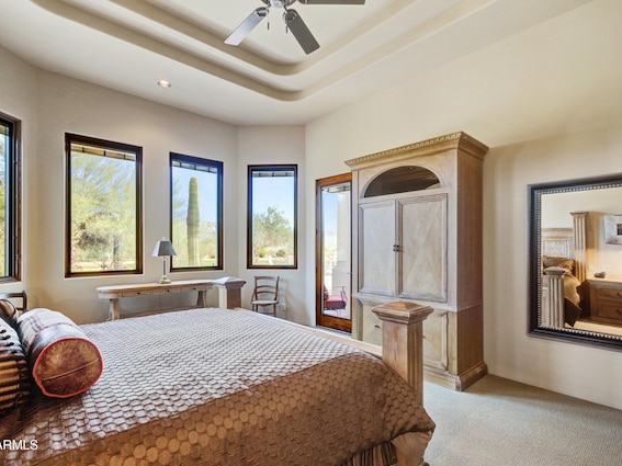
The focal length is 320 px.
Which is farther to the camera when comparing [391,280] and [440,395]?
[391,280]

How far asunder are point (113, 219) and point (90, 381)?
357cm

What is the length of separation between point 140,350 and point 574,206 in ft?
11.0

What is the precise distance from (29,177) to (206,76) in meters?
2.21

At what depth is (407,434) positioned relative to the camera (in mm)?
1479

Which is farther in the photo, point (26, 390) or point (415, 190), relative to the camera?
point (415, 190)

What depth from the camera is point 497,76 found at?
3151mm

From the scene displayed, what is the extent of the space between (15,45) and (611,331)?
5886 millimetres

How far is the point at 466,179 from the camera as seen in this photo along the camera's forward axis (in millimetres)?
3015

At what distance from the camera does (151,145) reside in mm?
4425

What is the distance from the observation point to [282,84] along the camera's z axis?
425 centimetres

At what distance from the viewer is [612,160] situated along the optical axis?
2549mm

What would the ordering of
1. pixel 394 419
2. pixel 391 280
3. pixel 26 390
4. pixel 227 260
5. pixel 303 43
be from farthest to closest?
pixel 227 260 > pixel 391 280 > pixel 303 43 > pixel 394 419 > pixel 26 390

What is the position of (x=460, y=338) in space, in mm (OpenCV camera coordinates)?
(1339, 945, 2885)

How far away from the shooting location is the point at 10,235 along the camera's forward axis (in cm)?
332

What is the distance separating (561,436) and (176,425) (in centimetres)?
248

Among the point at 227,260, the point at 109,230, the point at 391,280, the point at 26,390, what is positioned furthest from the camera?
the point at 227,260

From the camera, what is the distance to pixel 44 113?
11.9 ft

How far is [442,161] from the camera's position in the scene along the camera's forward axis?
3004 millimetres

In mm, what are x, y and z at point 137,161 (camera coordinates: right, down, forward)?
(-2335, -961, 4336)

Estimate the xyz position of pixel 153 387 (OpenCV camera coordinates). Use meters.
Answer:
(-0.58, 0.57, 1.18)

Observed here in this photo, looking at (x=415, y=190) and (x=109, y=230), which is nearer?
(x=415, y=190)

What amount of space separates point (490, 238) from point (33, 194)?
486 centimetres
